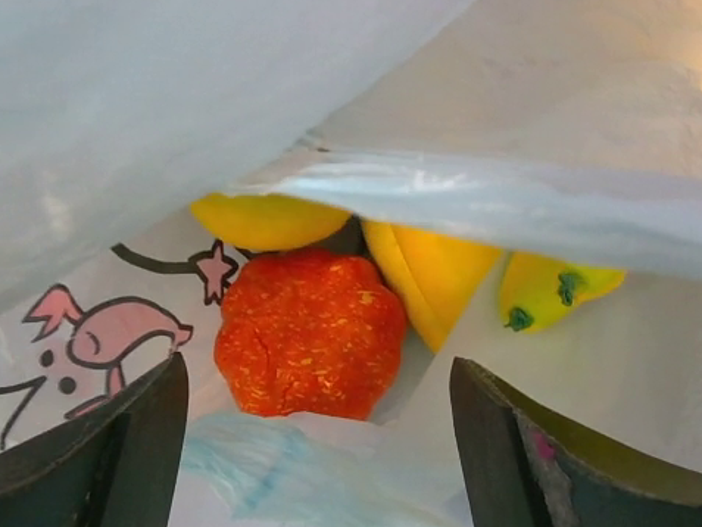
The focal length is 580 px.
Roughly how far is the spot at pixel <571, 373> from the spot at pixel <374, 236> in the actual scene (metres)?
Close to 0.087m.
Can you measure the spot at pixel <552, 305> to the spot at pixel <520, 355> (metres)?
Estimated: 0.029m.
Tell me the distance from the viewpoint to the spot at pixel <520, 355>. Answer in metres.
Its depth is about 0.191m.
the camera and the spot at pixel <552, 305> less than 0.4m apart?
Yes
